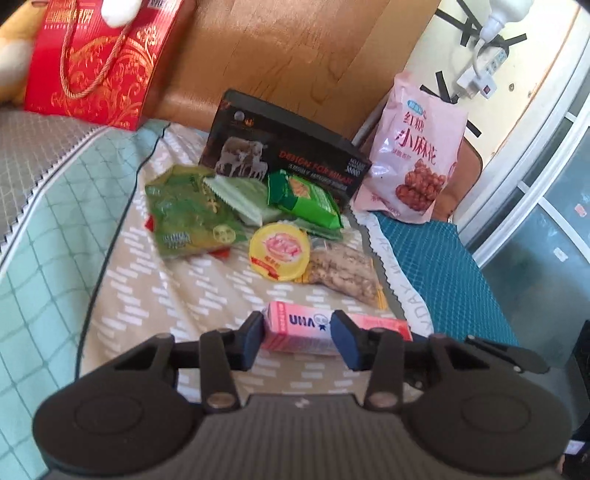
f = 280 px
- Turn this picture through a half turn: is the dark green bag at x=188, y=218 then on the left or right of it?
- Right.
- To move the dark green bag at x=188, y=218 farther from the frame's centre, would a right or left pan of the camera help?
- Right.
